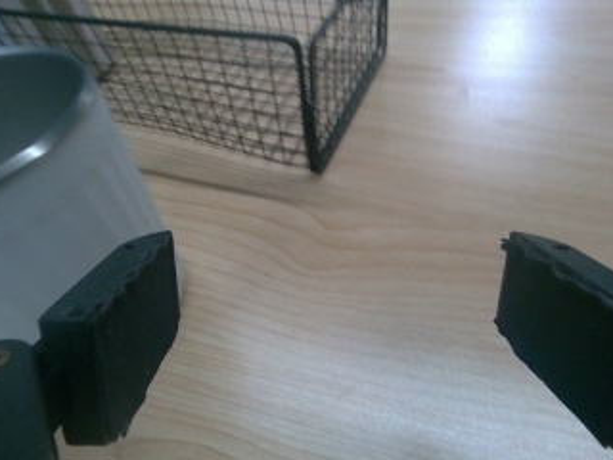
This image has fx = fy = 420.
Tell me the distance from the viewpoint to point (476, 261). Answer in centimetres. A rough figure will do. 19 centimetres
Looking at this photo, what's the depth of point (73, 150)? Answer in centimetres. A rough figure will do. 11 centimetres
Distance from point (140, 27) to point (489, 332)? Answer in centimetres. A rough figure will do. 21 centimetres
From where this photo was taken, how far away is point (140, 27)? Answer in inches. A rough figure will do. 8 inches
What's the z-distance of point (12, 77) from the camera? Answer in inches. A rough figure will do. 6 inches
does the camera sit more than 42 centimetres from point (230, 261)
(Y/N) N
